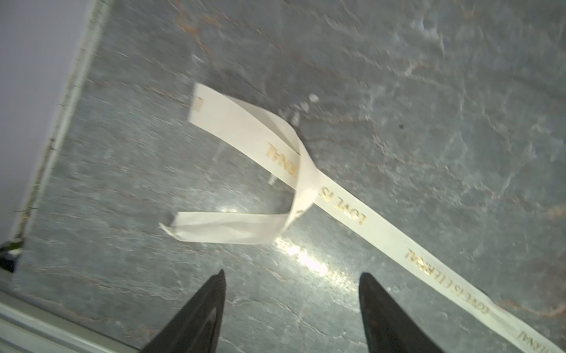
Operator: Which is nearer in depth, the point at [263, 304] or the point at [384, 336]?
Robot: The point at [384, 336].
Operator: Range to the point at [387, 198]?
Robot: 183 mm.
Operator: Give me the depth of the point at [52, 107].
Robot: 161 mm.
Operator: What's the z-distance of the point at [340, 172] from the camera?
Robot: 177 mm.
